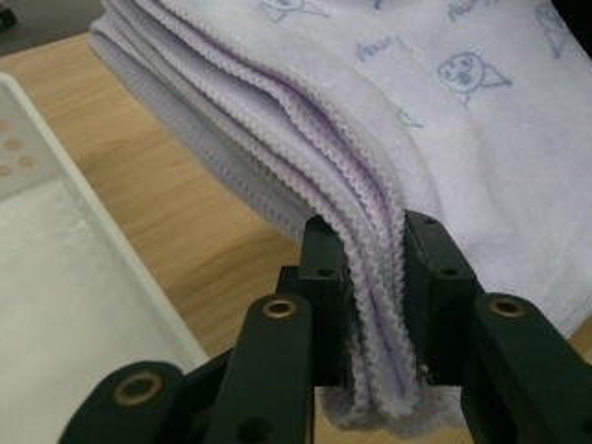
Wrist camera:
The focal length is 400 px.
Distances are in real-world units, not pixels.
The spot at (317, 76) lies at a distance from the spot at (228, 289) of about 17 cm.
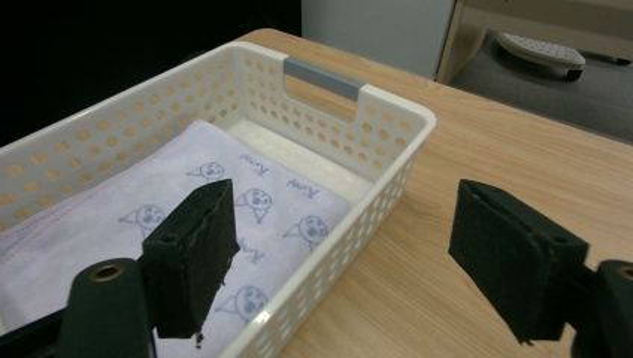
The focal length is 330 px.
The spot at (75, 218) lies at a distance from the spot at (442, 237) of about 27 cm.
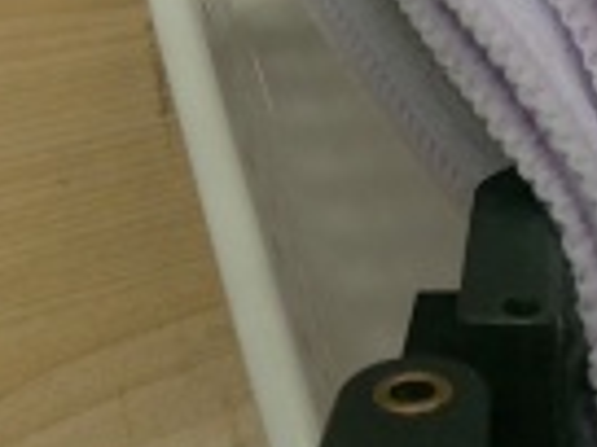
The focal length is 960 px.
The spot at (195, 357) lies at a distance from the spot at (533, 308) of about 13 cm.
